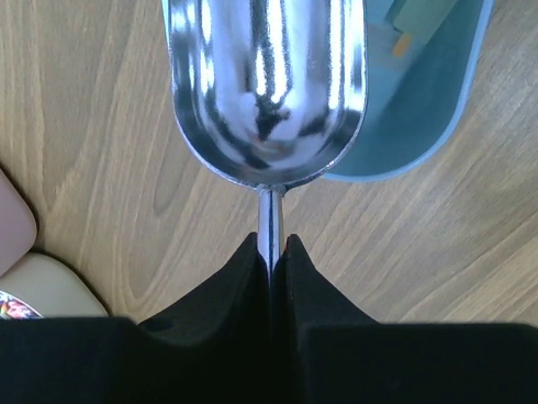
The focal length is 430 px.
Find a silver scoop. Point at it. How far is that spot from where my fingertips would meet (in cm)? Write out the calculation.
Where the fingertips would meet: at (273, 240), depth: about 14.9 cm
Silver scoop: at (265, 2), depth: about 10.7 cm
Ahead = object depth - fingertip depth = 10.7 - 14.9 = -4.2 cm
Right of the fingertips: about 0.0 cm
Down from the fingertips: about -6.5 cm
Total distance = sqrt(ahead^2 + right^2 + down^2) = sqrt((-4.2)^2 + 0.0^2 + (-6.5)^2) = 7.7 cm
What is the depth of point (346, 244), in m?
0.238
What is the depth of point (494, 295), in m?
0.230
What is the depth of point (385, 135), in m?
0.174
